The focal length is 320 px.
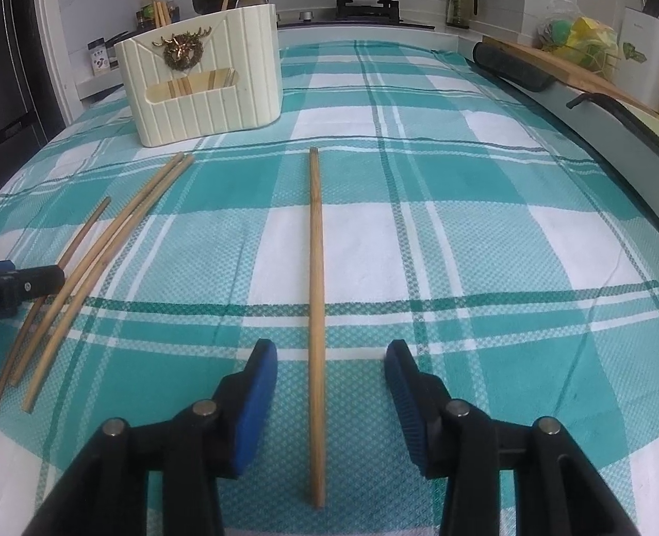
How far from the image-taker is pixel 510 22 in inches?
23.32

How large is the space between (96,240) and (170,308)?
105 mm

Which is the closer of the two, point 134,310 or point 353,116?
point 134,310

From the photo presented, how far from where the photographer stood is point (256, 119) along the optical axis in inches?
10.95

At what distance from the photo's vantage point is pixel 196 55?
0.218 metres

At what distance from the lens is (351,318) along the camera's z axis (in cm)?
13.9

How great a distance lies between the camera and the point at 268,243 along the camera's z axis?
0.173 m

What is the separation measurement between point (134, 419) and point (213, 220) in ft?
0.417

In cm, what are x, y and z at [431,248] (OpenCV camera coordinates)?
(5.5, -1.0, 16.5)

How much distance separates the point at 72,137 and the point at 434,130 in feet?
1.844

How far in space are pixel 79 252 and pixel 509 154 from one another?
36.2 centimetres

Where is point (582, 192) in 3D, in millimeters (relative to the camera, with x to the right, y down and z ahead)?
(220, -65, 205)

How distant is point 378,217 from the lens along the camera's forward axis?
18.5 centimetres

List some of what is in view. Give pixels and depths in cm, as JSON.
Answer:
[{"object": "single chopstick", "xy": [316, 298], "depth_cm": 14.5}]

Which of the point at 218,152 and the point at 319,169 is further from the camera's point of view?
the point at 218,152

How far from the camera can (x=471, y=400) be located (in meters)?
0.109

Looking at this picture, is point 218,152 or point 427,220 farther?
point 218,152

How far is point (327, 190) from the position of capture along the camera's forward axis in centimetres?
20.5
